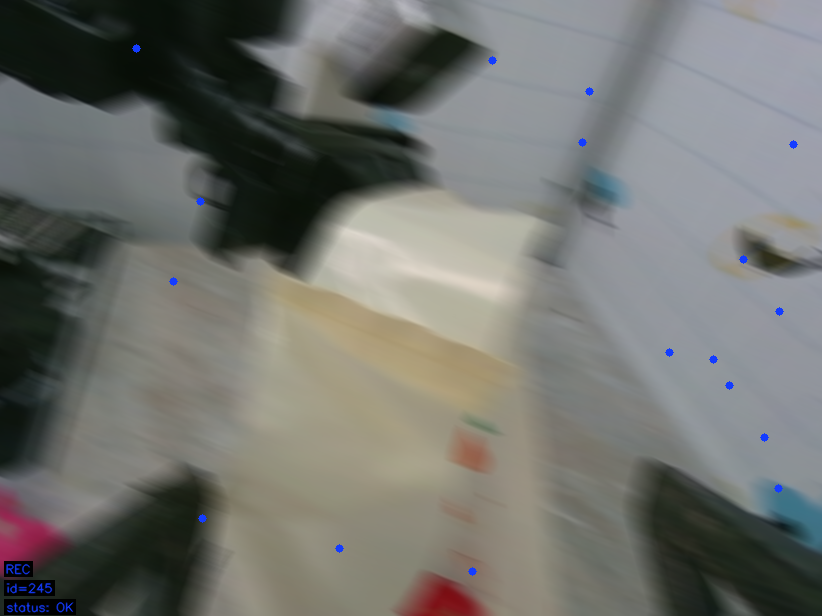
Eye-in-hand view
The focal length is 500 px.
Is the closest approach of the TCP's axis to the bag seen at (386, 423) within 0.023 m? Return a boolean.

true

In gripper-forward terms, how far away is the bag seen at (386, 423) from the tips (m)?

0.015 m

